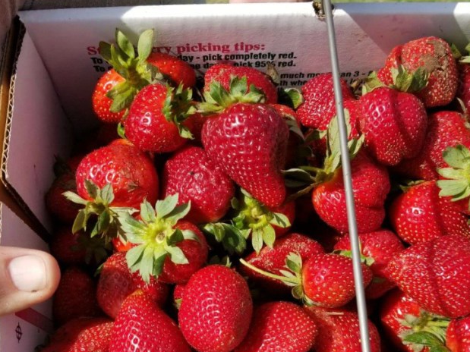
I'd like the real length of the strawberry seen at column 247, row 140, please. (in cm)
roughly 5.5 cm

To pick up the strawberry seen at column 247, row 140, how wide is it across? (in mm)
roughly 33 mm

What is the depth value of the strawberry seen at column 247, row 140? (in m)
roughly 0.306 m

